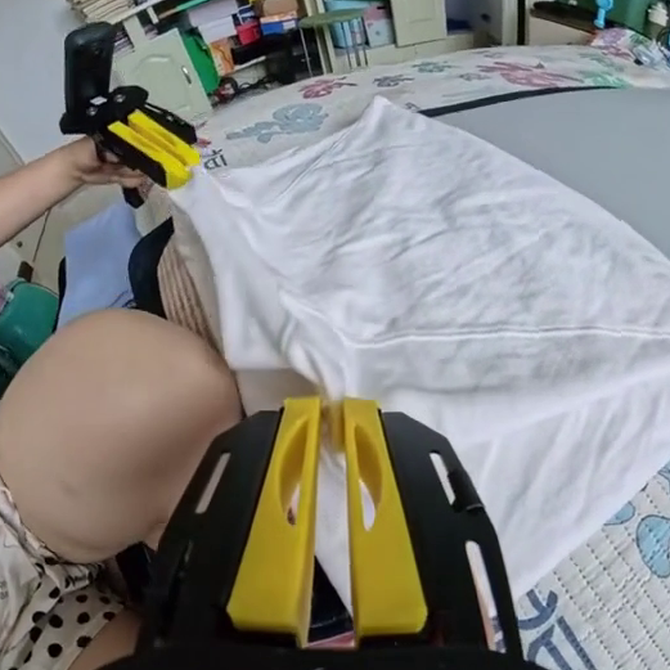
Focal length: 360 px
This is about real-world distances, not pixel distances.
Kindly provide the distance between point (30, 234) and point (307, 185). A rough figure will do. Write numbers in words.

Three hundred thirty-four centimetres

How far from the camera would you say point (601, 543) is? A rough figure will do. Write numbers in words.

Twenty-two centimetres

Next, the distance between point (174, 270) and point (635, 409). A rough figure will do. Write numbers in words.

Sixty-three centimetres

